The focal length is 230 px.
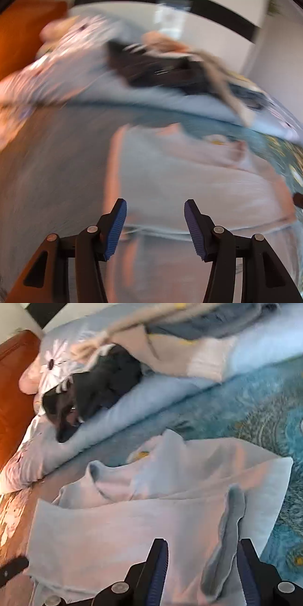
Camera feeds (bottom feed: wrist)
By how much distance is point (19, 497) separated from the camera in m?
0.652

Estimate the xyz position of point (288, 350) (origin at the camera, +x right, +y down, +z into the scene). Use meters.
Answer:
(0.174, -0.151, 0.246)

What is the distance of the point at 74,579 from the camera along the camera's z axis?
22.5 cm

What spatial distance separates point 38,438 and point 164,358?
0.414m

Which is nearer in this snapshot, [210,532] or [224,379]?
[210,532]

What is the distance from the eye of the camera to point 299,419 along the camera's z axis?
0.183m

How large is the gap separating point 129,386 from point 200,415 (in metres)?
0.156

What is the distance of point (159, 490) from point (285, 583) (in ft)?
0.533

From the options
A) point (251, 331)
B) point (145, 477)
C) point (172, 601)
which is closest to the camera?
point (172, 601)

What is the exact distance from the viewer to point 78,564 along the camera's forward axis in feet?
0.780

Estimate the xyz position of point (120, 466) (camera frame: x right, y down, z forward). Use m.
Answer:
(-0.046, 0.017, 0.334)

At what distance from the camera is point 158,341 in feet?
1.178

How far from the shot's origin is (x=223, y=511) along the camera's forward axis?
0.154m

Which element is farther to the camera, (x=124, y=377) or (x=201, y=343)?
(x=124, y=377)

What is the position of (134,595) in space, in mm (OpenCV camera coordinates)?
(-9, 51, 73)

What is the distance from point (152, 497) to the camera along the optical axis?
0.220m

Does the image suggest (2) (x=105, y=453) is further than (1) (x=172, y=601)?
Yes

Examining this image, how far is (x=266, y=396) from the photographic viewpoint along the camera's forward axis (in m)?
0.235

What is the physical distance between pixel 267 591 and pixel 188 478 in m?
0.147

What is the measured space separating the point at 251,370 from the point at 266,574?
28.2 centimetres

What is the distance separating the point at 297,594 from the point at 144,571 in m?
0.062

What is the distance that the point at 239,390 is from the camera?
27.5 centimetres

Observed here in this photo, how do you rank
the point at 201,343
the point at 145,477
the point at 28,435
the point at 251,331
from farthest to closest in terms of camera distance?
the point at 28,435 → the point at 201,343 → the point at 251,331 → the point at 145,477
